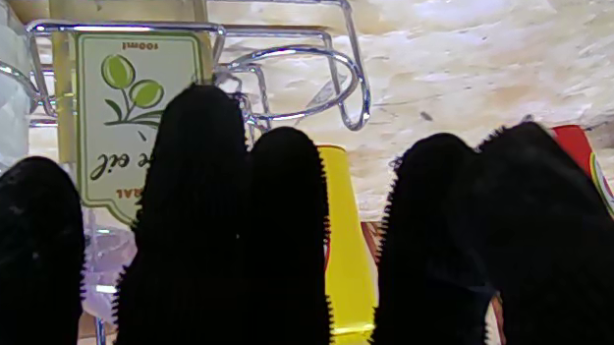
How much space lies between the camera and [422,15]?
0.742 feet

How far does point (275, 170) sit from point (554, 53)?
0.753ft

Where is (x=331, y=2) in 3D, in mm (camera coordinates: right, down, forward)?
(9, -63, 202)

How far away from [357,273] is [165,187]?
252mm

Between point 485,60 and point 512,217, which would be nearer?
point 512,217

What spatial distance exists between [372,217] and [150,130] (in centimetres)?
45.5

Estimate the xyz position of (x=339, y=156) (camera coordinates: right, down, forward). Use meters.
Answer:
(0.020, -0.010, 0.351)

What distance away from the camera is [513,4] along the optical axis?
230 mm

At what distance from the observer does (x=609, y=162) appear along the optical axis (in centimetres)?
50.6

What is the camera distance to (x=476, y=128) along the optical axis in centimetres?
36.5

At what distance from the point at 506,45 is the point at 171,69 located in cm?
18.0

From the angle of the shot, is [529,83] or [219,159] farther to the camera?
[529,83]

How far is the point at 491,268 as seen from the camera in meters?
0.07

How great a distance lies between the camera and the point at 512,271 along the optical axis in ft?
0.22

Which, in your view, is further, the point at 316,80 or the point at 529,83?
the point at 529,83

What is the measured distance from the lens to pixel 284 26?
215mm

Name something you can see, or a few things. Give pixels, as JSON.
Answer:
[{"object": "chrome wire seasoning rack", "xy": [123, 28]}]

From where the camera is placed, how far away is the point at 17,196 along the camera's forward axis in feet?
0.28
